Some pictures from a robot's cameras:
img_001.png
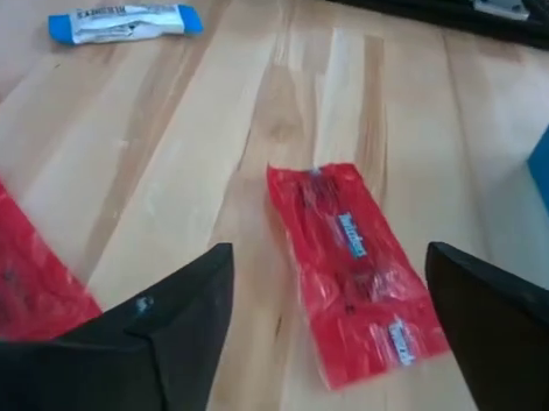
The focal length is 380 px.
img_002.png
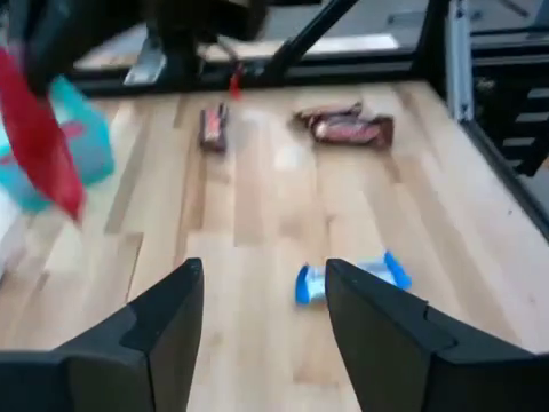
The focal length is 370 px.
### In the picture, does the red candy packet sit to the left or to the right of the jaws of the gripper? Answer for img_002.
left

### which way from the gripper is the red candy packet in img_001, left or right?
right

